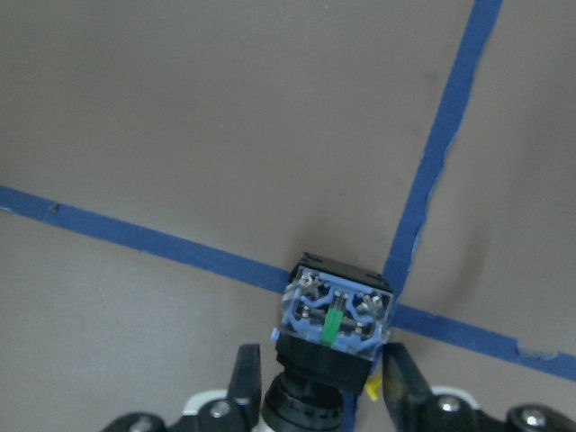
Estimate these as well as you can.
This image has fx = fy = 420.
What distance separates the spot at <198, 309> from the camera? ~17.0 cm
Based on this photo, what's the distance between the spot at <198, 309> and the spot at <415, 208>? ~9.5 cm
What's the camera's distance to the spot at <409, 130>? ~15.7 cm
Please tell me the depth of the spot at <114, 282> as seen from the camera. ~17.2 cm
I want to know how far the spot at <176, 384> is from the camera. ~17.4 cm
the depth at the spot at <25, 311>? ~17.6 cm
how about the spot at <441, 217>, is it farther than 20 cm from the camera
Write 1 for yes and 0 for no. 0
